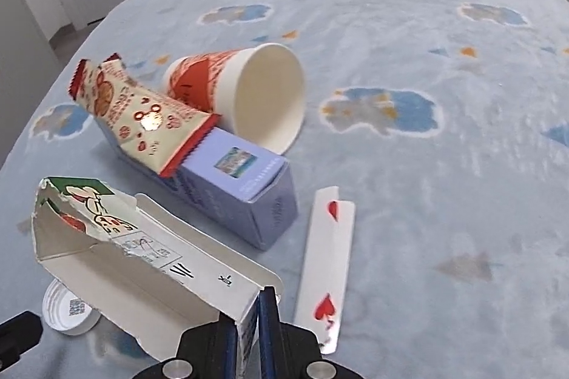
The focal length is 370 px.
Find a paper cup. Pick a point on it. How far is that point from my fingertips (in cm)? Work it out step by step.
Where the fingertips would meet: at (251, 306), depth ≈ 12.9 cm
Paper cup: at (255, 89), depth ≈ 20.5 cm
Forward = object depth − fingertip depth = 20.5 − 12.9 = 7.6 cm
Right of the fingertips ≈ 0.3 cm
Down from the fingertips ≈ -10.2 cm
Distance = √(forward² + right² + down²) = √(7.6² + 0.3² + (-10.2)²) = 12.7 cm
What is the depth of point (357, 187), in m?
0.210
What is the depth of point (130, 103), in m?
0.196
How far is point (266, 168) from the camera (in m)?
0.174
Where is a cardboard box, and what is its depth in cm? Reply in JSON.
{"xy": [134, 262], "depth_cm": 12.2}
